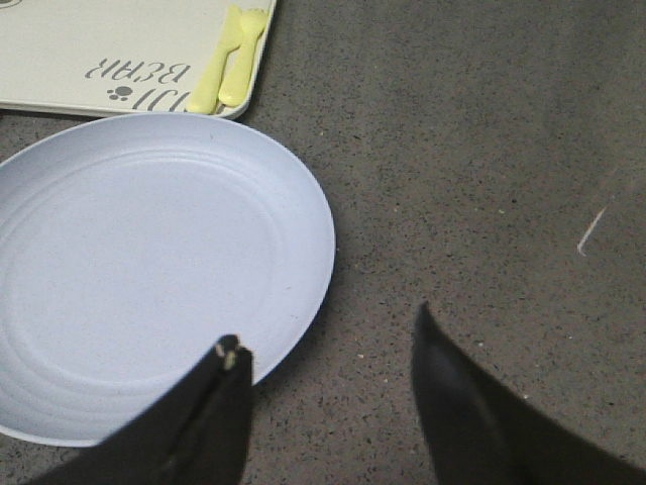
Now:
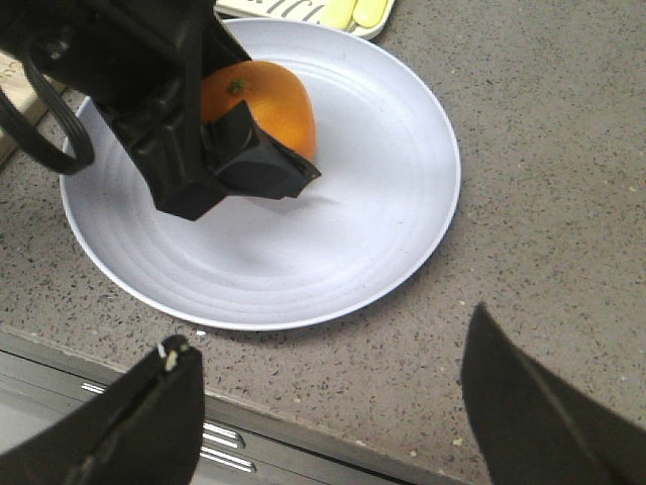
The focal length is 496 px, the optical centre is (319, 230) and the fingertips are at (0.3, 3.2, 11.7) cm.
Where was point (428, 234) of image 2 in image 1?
[313, 295]
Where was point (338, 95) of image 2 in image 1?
[212, 175]
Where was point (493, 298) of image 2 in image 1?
[390, 344]
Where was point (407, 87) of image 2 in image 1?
[277, 157]
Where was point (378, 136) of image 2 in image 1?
[256, 208]
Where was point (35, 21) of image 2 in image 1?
out of view
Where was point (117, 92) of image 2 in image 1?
out of view
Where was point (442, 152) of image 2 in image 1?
[317, 212]
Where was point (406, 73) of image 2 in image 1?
[273, 145]
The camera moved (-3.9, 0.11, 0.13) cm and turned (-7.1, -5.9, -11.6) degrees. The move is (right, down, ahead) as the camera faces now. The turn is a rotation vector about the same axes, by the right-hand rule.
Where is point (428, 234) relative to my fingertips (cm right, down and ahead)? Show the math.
In image 1: (313, 295)
Lens distortion: small
Corrected for the turn = (313, 295) rotated by (7.1, 5.9, 11.6) degrees = (357, 236)
Shift in x = 357 - 428 = -71 px
Pixels from centre = 357 - 319 = 38 px
Depth = (focal length * move right - pixels from centre * move ahead) / shift = (496 * (-3.9) - 38 * 0.13) / (-71) = (-1934.4 - 4.94) / (-71) = -1939.34 / (-71) = 27.3 cm
Right of the camera = (x - centre x) * depth / focal length = (428 - 319) * 27.3 / 496 = 6.0 cm
Down from the camera = (y - centre y) * depth / focal length = (234 - 230) * 27.3 / 496 = 0.2 cm
From the fingertips = (right, down, depth) - fingertips = (6.0, 0.2, 27.3) - (0.3, 3.2, 11.7) = (5.7, -3.0, 15.6) cm
If I closed now, would that point be between the fingertips? no
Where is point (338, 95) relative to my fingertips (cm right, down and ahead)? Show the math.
In image 1: (212, 175)
Lens distortion: small
Corrected for the turn = (212, 175) rotated by (7.1, 5.9, 11.6) degrees = (282, 98)
Shift in x = 282 - 338 = -56 px
Pixels from centre = 282 - 319 = -37 px
Depth = (focal length * move right - pixels from centre * move ahead) / shift = (496 * (-3.9) - (-37) * 0.13) / (-56) = (-1934.4 - (-4.81)) / (-56) = -1929.59 / (-56) = 34.5 cm
Right of the camera = (x - centre x) * depth / focal length = (338 - 319) * 34.5 / 496 = 1.3 cm
Down from the camera = (y - centre y) * depth / focal length = (95 - 230) * 34.5 / 496 = -9.4 cm
From the fingertips = (right, down, depth) - fingertips = (1.3, -9.4, 34.5) - (0.3, 3.2, 11.7) = (1.0, -12.6, 22.8) cm
If I closed now, would that point be between the fingertips? no
